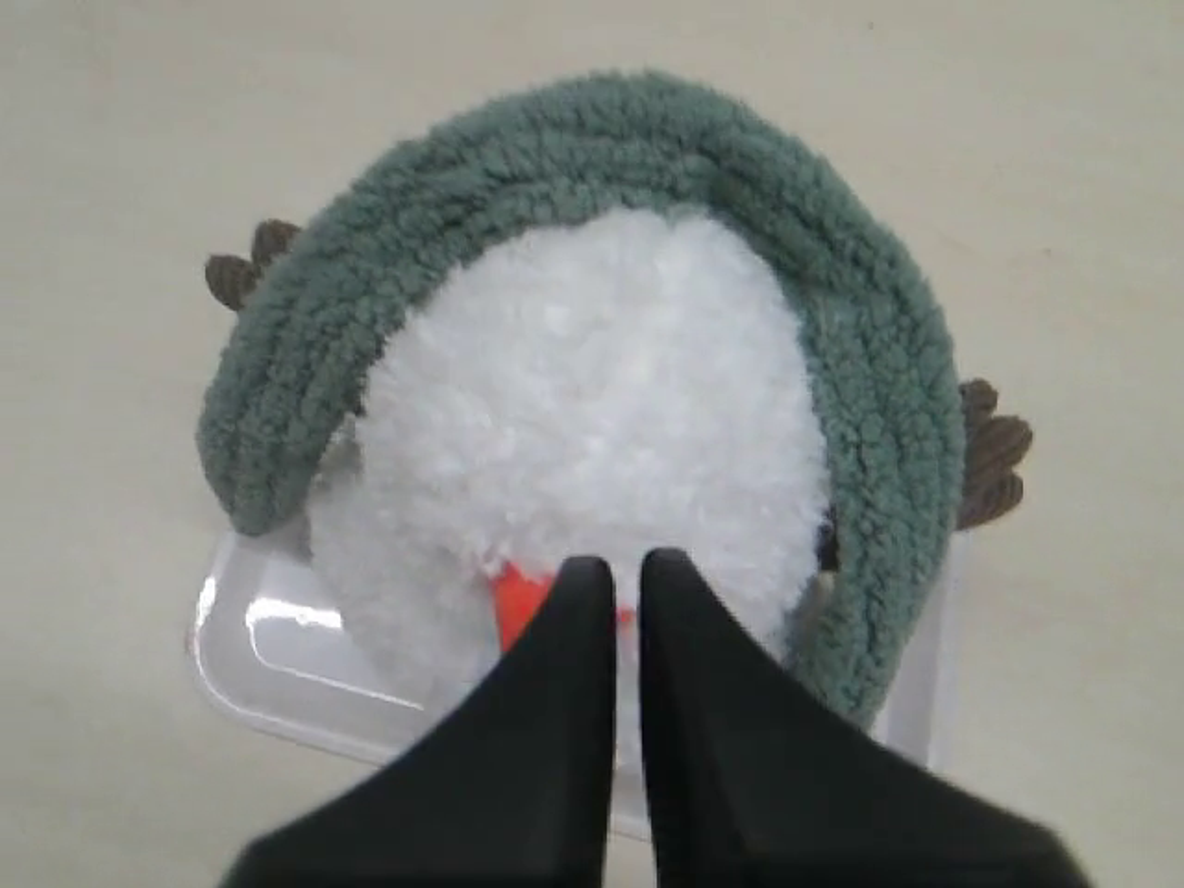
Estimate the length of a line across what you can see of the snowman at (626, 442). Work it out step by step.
Real span: about 17.3 cm
Edges: (366, 174), (880, 704)
Apparent span = sqrt((880 - 366)^2 + (704 - 174)^2) = 738 px
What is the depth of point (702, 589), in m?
0.10
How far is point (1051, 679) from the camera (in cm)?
33.4
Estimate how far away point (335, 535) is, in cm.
25.9
